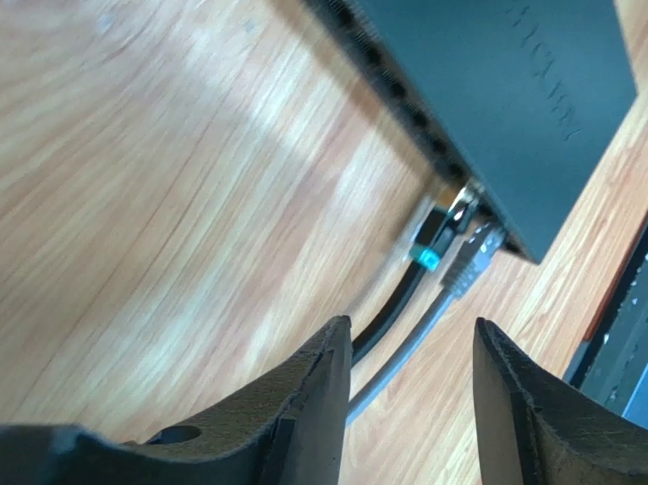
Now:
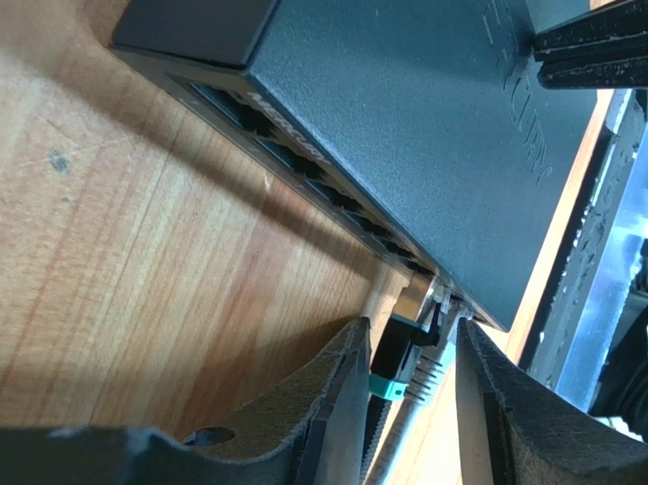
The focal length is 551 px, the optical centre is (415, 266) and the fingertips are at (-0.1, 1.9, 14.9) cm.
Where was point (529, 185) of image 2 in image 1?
[557, 134]
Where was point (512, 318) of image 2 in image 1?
[539, 250]
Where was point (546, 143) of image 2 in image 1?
[571, 107]
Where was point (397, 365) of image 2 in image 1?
[432, 236]
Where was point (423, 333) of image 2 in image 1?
[453, 220]
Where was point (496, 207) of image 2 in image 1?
[524, 136]
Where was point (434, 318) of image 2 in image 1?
[463, 214]
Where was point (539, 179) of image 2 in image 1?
[569, 136]
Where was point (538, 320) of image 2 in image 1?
[600, 322]
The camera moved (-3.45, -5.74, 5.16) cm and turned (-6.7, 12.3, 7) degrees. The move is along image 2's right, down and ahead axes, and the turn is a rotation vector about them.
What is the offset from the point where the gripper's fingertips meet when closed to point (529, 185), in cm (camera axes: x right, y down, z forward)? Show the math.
In image 1: (557, 134)
Lens distortion: small
Without the rotation = (557, 134) rotated by (6.7, -12.3, -7) degrees = (418, 59)
Parallax in y = 59 - 185 = -126 px
Pixels from centre = 59 - 266 = -207 px
Depth = (focal length * move down - pixels from centre * move ahead) / parallax = (551 * (-5.74) - (-207) * 5.16) / (-126) = (-3162.74 - (-1068.12)) / (-126) = -2094.62 / (-126) = 16.6 cm
Right of the camera = (x - centre x) * depth / focal length = (529 - 415) * 16.6 / 551 = 3.4 cm
Down from the camera = (y - centre y) * depth / focal length = (185 - 266) * 16.6 / 551 = -2.4 cm
From the fingertips = (right, down, depth) - fingertips = (3.4, -2.4, 16.6) - (-0.1, 1.9, 14.9) = (3.5, -4.3, 1.7) cm
Between the fingers? no
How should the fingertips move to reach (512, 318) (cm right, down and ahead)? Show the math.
In image 1: (539, 250)
Lens distortion: small
Without the rotation = (539, 250) rotated by (6.7, -12.3, -7) degrees = (413, 178)
Parallax in y = 178 - 318 = -140 px
Pixels from centre = 178 - 266 = -88 px
Depth = (focal length * move down - pixels from centre * move ahead) / parallax = (551 * (-5.74) - (-88) * 5.16) / (-140) = (-3162.74 - (-454.08)) / (-140) = -2708.66 / (-140) = 19.3 cm
Right of the camera = (x - centre x) * depth / focal length = (512 - 415) * 19.3 / 551 = 3.4 cm
Down from the camera = (y - centre y) * depth / focal length = (318 - 266) * 19.3 / 551 = 1.8 cm
From the fingertips = (right, down, depth) - fingertips = (3.4, 1.8, 19.3) - (-0.1, 1.9, 14.9) = (3.5, -0.1, 4.4) cm
Between the fingers? no
